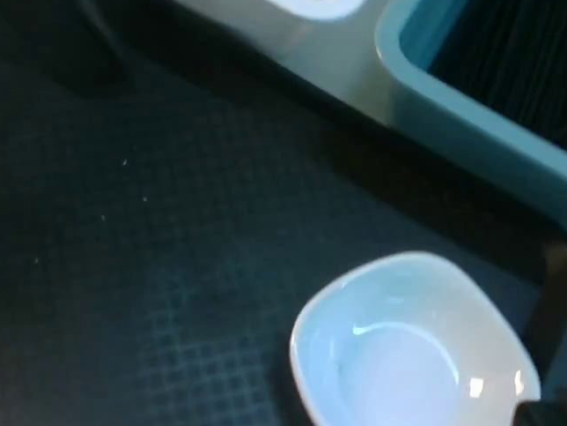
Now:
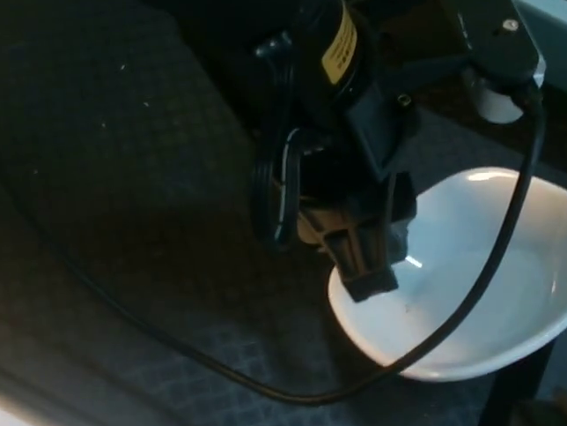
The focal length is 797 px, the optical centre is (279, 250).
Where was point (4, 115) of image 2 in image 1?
[9, 204]
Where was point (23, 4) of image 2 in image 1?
[33, 97]
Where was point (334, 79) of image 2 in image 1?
moved
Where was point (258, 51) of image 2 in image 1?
moved
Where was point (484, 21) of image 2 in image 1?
moved
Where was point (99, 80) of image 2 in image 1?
[102, 174]
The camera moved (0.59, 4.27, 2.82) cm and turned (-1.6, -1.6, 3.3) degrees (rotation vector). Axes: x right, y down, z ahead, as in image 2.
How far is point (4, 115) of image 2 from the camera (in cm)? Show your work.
Match in image 1: (9, 204)
Lens distortion: small
With the camera's turn undone = (9, 204) rotated by (1.6, 1.6, -3.3) degrees = (30, 197)
Shift in y = 197 - 115 = 82 px
Pixels from centre = 197 - 250 = -53 px
Depth = (focal length · move down - pixels from centre · move ahead) / shift = (797 · 4.27 - (-53) · 2.82) / 82 = (3403.19 - (-149.46)) / 82 = 3552.65 / 82 = 43.3 cm
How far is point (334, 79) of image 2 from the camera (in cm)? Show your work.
Match in image 1: it moved, so can't triangulate
Estimated depth ≈ 28.1 cm
